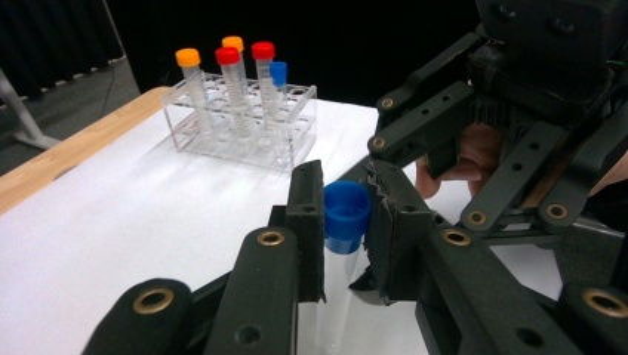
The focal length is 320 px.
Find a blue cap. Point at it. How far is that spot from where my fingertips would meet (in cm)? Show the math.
Where the fingertips would meet: at (341, 199), depth: about 11.4 cm
Blue cap: at (347, 198), depth: about 10.7 cm
Forward = object depth - fingertip depth = 10.7 - 11.4 = -0.7 cm
Right of the fingertips: about 0.1 cm
Down from the fingertips: about -0.1 cm
Total distance = sqrt(forward^2 + right^2 + down^2) = sqrt((-0.7)^2 + 0.1^2 + (-0.1)^2) = 0.7 cm
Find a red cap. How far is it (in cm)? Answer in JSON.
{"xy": [262, 48], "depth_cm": 31.2}
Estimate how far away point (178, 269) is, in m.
0.265
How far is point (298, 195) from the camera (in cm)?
8.6
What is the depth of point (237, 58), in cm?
30.5
